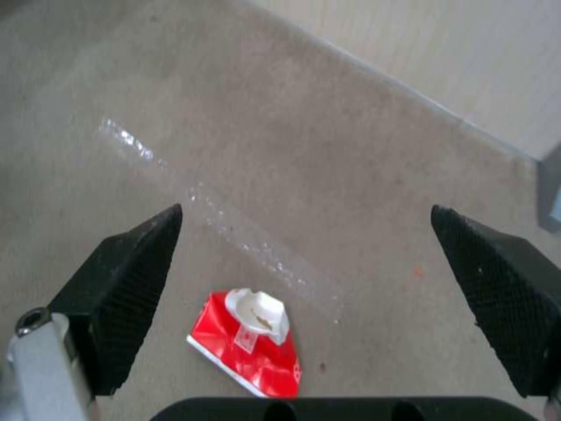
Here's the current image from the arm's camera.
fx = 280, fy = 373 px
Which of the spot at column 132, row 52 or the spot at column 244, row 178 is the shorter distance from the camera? spot at column 244, row 178
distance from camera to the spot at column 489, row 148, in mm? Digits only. 617
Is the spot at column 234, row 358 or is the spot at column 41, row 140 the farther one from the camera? spot at column 41, row 140
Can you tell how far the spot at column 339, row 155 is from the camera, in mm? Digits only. 556
